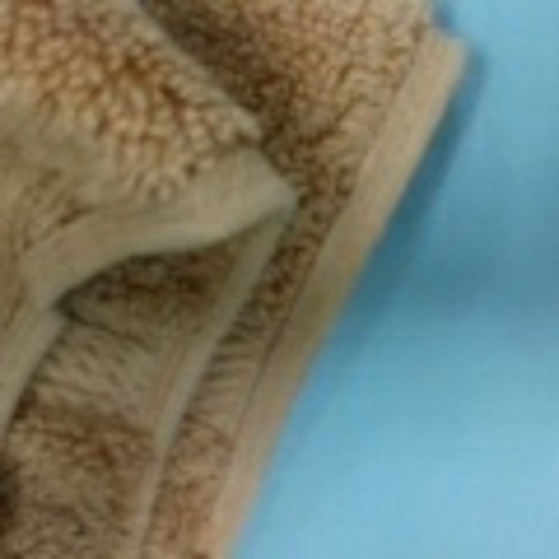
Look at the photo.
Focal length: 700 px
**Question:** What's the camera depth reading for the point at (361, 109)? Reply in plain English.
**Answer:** It's roughly 10.1 cm from the lens.

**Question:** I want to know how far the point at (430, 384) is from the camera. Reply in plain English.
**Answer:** Depth: 14.9 cm.

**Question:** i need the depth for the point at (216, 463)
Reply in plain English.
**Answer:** Close to 14.7 cm.

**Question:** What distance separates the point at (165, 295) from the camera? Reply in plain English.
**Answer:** The point at (165, 295) sits about 11.9 cm away.

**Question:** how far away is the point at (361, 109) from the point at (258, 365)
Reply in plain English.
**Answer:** roughly 5.4 cm

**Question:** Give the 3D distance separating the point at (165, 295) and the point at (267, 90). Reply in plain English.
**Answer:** About 3.9 cm, straight-line.

